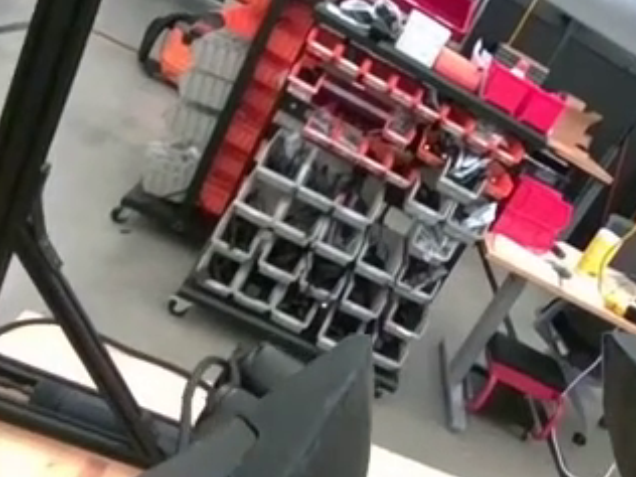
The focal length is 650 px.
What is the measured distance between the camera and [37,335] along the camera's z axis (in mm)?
873

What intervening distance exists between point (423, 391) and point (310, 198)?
3.373 ft

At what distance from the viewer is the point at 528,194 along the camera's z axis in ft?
8.119

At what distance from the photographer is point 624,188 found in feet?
16.265

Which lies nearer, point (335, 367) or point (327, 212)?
point (335, 367)

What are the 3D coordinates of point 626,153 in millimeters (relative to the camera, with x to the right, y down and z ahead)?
(2482, -685, 4915)

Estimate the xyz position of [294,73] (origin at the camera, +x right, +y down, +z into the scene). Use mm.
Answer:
(-70, -575, 2317)

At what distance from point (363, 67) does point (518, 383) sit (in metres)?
1.485

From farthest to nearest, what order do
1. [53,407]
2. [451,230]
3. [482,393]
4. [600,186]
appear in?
[600,186], [482,393], [451,230], [53,407]

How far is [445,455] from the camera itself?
245.4 centimetres

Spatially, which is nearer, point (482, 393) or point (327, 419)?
point (327, 419)

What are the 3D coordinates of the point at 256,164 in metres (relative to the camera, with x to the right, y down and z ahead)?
(-0.206, -0.265, 2.389)

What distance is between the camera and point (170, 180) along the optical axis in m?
3.042

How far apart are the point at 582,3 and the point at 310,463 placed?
5.514 metres

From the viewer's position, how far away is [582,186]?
15.634ft

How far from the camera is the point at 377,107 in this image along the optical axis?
91.19 inches

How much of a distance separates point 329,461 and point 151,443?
73.9 centimetres

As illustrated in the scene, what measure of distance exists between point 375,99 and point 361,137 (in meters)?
0.145

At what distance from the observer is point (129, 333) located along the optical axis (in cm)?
231.5

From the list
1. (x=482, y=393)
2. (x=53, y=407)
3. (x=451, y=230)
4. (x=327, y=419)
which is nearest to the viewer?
(x=327, y=419)

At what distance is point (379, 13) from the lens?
221.4 centimetres

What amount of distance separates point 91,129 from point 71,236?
1.104 meters

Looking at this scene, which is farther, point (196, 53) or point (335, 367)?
point (196, 53)
